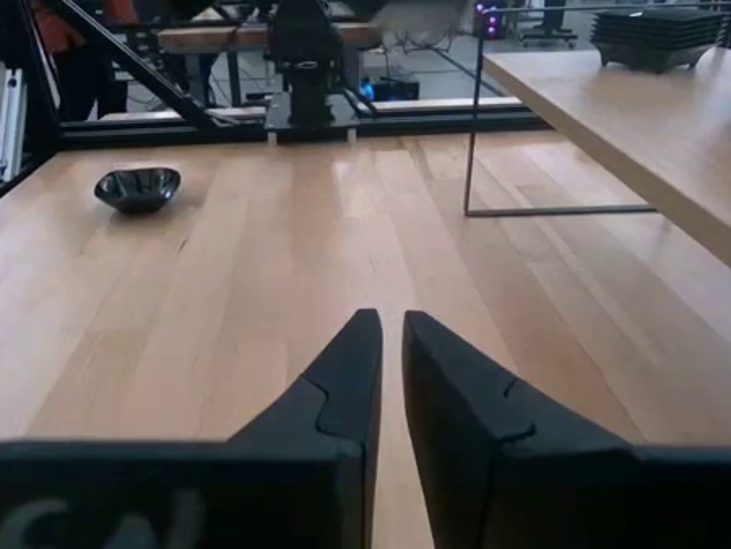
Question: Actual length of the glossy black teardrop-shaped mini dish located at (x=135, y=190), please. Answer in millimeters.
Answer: Roughly 83 mm at its longest.

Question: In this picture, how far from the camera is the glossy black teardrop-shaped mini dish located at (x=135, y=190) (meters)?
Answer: Its depth is about 0.57 m.

